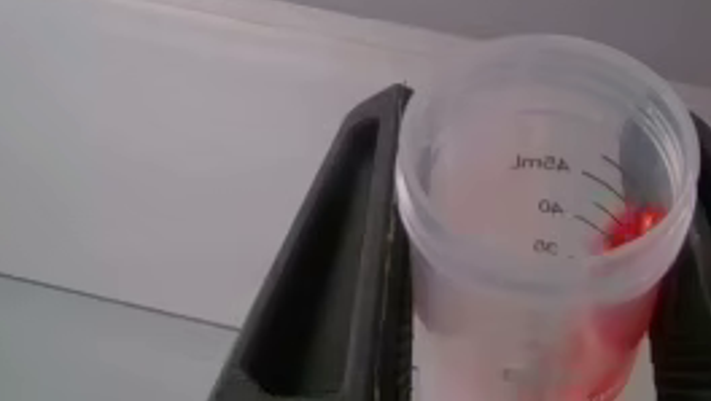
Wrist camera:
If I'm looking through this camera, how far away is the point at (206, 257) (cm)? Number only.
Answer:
109.0
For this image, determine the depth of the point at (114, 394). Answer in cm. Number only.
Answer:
113.4
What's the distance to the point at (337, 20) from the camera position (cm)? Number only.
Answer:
93.8
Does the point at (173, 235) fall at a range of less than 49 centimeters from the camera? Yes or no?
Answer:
No
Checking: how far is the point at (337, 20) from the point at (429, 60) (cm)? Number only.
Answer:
11.4
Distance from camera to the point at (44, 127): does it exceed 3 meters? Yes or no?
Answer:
No
